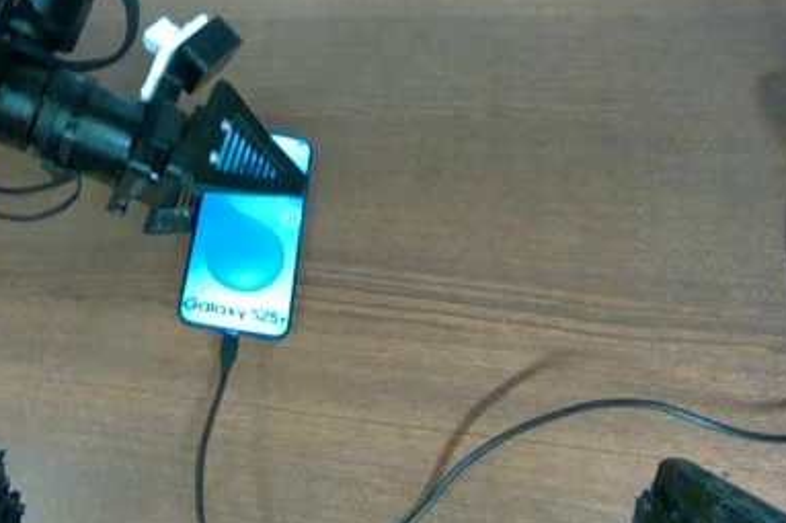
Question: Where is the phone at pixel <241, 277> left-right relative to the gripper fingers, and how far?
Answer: Left 6.6 centimeters.

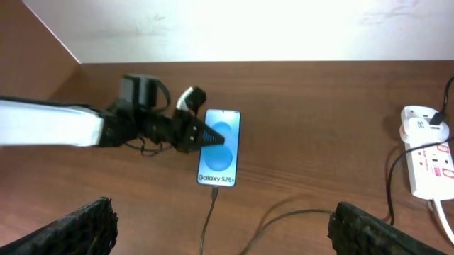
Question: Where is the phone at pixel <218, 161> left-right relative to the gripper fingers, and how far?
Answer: Left 1.6 centimeters.

